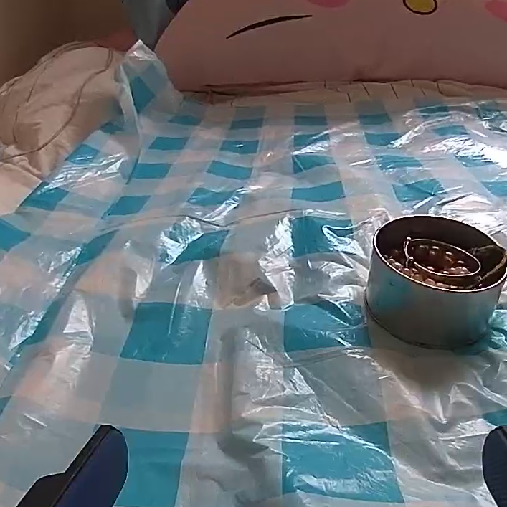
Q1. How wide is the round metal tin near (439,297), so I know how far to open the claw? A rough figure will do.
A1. 88 millimetres

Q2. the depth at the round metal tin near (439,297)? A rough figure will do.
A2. 264 millimetres

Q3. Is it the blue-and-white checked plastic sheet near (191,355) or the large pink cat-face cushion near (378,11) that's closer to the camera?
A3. the blue-and-white checked plastic sheet

